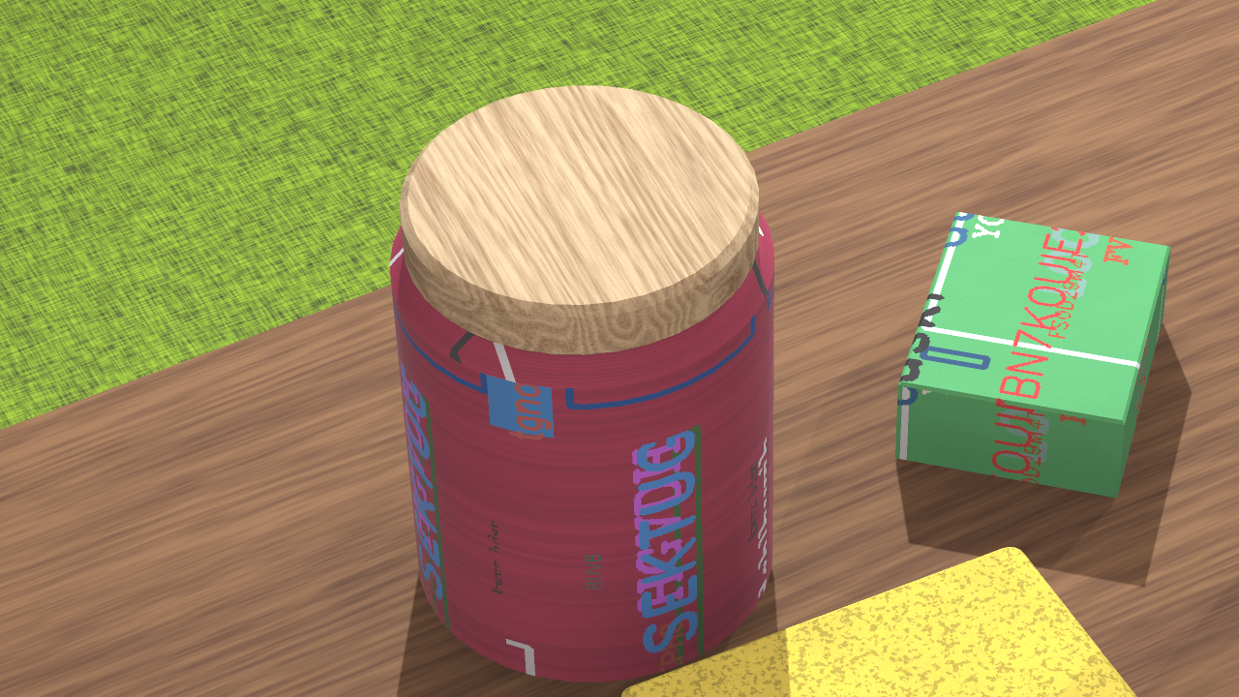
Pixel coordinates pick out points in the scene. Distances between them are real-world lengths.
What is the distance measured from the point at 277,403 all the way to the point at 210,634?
84 mm

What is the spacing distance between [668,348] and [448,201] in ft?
0.203

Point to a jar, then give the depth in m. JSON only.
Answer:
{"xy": [588, 380], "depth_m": 0.749}

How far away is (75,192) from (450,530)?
1.608 metres

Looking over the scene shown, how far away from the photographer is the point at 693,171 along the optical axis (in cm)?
77.3

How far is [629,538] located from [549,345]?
0.200ft

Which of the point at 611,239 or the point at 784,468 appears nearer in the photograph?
the point at 611,239

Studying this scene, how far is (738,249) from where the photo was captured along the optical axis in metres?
0.755

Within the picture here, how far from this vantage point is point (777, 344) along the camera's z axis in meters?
0.912

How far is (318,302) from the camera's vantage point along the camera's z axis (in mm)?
2270

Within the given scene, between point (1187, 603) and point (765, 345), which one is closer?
point (765, 345)

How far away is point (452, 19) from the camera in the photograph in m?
2.501

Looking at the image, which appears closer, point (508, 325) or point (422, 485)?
point (508, 325)

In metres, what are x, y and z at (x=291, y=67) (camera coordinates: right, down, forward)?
(-0.240, -0.206, 2.463)

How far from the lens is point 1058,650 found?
775 mm

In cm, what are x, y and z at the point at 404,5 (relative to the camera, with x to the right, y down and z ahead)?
(-16.1, -25.7, 251.6)

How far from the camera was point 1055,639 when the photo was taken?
778 mm

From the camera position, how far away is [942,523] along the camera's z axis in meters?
0.860
